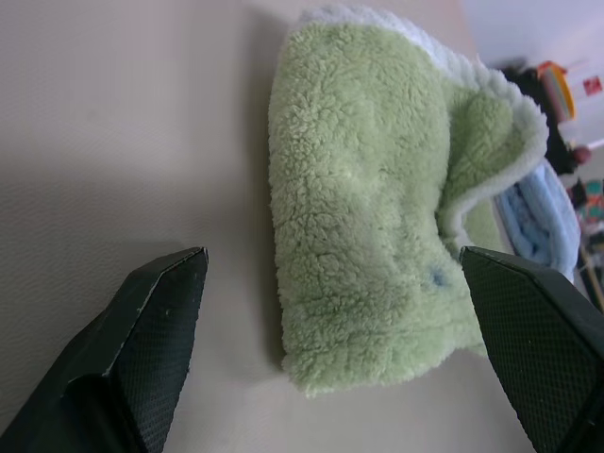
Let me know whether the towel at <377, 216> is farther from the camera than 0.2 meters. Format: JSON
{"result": false}

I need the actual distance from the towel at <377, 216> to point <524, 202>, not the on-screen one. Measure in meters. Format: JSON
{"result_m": 0.350}

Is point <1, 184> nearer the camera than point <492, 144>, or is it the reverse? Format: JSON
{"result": "point <1, 184>"}

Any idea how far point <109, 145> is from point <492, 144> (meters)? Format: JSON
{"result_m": 0.153}

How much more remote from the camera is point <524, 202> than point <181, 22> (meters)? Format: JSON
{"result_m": 0.275}

